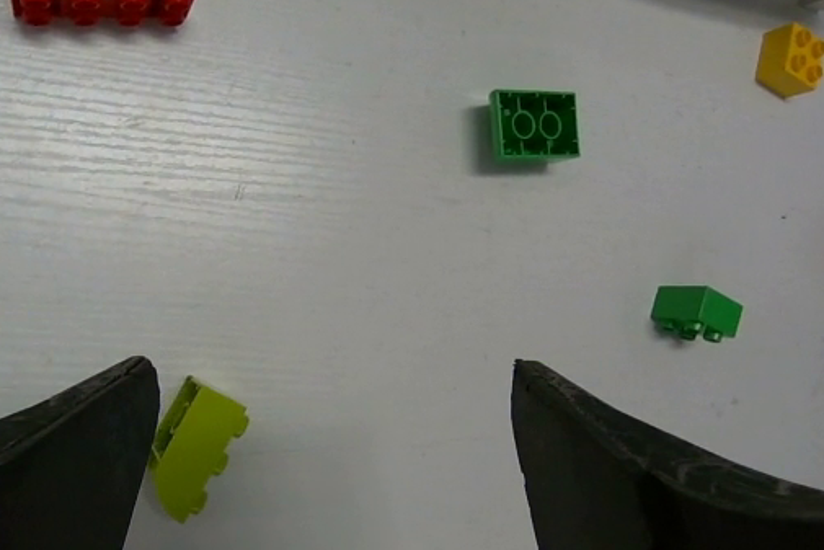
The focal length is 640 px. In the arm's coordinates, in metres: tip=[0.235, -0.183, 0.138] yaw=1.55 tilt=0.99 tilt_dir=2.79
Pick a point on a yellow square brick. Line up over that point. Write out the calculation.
Yellow square brick: at (788, 70)
Spot straight below the gripper: (204, 349)
Gap right in the image ≈ 0.342 m
Gap up in the image ≈ 0.165 m
Image right, in the arm's axes = (cos(yaw), sin(yaw)) = (cos(1.55), sin(1.55)) = (0.021, 1.000)
Image up, in the arm's axes = (-sin(yaw), cos(yaw)) = (-1.000, 0.021)
Move = gap right · image right + gap up · image up = 0.342 · (0.021, 1.000) + 0.165 · (-1.000, 0.021) = (-0.158, 0.345) m
Goal = tip + move = (0.235, -0.183) + (-0.158, 0.345) = (0.077, 0.162) m
Length of the move = √((-0.158)² + 0.345²) = 0.379 m
Already lined up (within 0.02 m)? 0.379 ≥ 0.02, so no
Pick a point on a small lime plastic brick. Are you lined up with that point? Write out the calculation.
Small lime plastic brick: at (198, 426)
Spot straight below the gripper: (204, 349)
Gap right in the image ≈ -0.009 m
Gap up in the image ≈ -0.027 m
Image right, in the arm's axes = (cos(yaw), sin(yaw)) = (cos(1.55), sin(1.55)) = (0.021, 1.000)
Image up, in the arm's axes = (-sin(yaw), cos(yaw)) = (-1.000, 0.021)
Move = gap right · image right + gap up · image up = -0.009 · (0.021, 1.000) + (-0.027) · (-1.000, 0.021) = (0.027, -0.010) m
Goal = tip + move = (0.235, -0.183) + (0.027, -0.010) = (0.262, -0.193) m
Length of the move = √(0.027² + (-0.010)²) = 0.029 m
Lined up (within 0.02 m)? 0.029 ≥ 0.02, so no
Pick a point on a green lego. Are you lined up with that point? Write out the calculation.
Green lego: at (691, 310)
Spot straight below the gripper: (204, 349)
Gap right in the image ≈ 0.254 m
Gap up in the image ≈ 0.018 m
Image right, in the arm's axes = (cos(yaw), sin(yaw)) = (cos(1.55), sin(1.55)) = (0.021, 1.000)
Image up, in the arm's axes = (-sin(yaw), cos(yaw)) = (-1.000, 0.021)
Move = gap right · image right + gap up · image up = 0.254 · (0.021, 1.000) + 0.018 · (-1.000, 0.021) = (-0.013, 0.254) m
Goal = tip + move = (0.235, -0.183) + (-0.013, 0.254) = (0.222, 0.071) m
Length of the move = √((-0.013)² + 0.254²) = 0.254 m
Lined up (within 0.02 m)? 0.254 ≥ 0.02, so no
